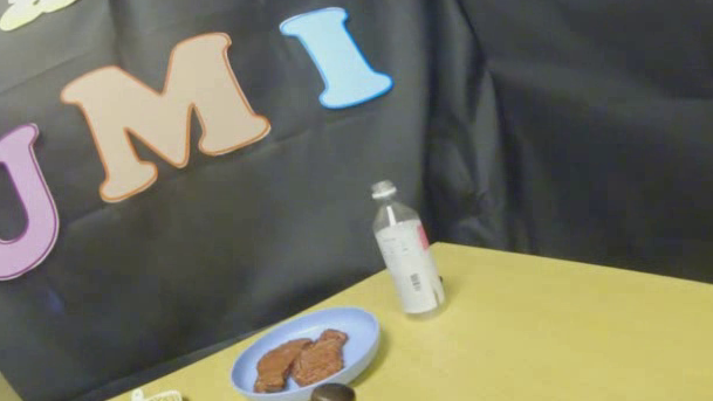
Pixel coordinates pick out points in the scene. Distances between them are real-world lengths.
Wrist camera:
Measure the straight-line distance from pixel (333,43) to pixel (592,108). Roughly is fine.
641 millimetres

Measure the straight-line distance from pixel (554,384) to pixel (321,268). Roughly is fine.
595 millimetres

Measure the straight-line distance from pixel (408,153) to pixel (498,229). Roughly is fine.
320 millimetres

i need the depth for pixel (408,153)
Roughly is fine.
890 millimetres

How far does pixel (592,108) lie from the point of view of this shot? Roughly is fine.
784 millimetres

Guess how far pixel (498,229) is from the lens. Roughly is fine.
939 millimetres

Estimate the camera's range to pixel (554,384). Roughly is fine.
268 millimetres

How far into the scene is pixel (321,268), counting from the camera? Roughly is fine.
805 millimetres

